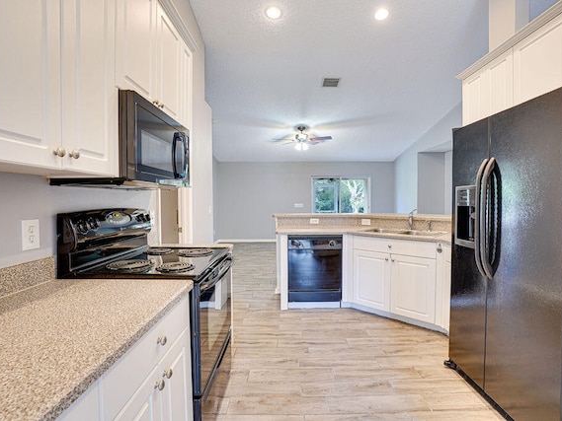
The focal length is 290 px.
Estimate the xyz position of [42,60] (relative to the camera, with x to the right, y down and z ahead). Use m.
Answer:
(-0.70, -0.44, 0.90)

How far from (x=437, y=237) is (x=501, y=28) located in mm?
1750

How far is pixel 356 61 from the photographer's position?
365cm

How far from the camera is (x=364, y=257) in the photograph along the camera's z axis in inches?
122

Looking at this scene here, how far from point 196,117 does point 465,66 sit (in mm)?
3511

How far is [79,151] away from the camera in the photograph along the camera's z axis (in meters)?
1.06

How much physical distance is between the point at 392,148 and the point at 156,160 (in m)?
6.98

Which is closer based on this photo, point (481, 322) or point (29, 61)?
point (29, 61)

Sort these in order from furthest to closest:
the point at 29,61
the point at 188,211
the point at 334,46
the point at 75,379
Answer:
the point at 334,46
the point at 188,211
the point at 29,61
the point at 75,379

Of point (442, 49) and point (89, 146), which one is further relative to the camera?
point (442, 49)

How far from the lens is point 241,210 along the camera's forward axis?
28.6 ft

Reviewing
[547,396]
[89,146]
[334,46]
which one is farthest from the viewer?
[334,46]

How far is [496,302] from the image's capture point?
5.36 ft

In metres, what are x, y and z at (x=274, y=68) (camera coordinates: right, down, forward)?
(-0.09, -1.83, 3.80)

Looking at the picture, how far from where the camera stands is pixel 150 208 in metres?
2.18

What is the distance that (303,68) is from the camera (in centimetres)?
379

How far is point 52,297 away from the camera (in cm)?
111

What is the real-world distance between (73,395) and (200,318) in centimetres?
81

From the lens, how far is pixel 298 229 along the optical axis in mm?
3549

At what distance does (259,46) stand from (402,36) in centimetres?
160

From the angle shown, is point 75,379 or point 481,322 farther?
point 481,322

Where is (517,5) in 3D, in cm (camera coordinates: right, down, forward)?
(172, -150, 209)

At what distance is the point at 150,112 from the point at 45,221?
0.66 metres
